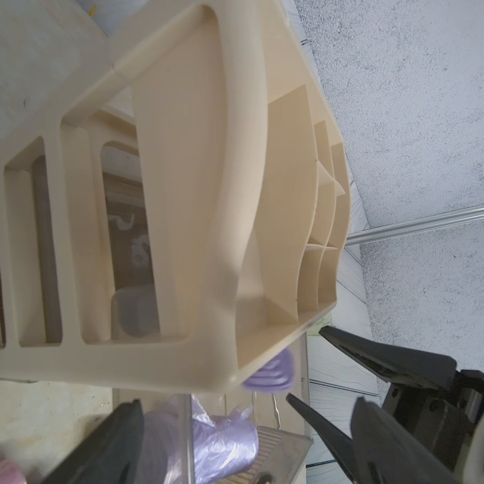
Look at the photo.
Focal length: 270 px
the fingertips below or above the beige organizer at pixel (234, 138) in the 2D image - below
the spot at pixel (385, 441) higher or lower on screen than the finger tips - lower
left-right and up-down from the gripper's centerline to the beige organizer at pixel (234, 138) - left 2 millimetres, up 79 millimetres
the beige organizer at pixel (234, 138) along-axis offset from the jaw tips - 40 millimetres
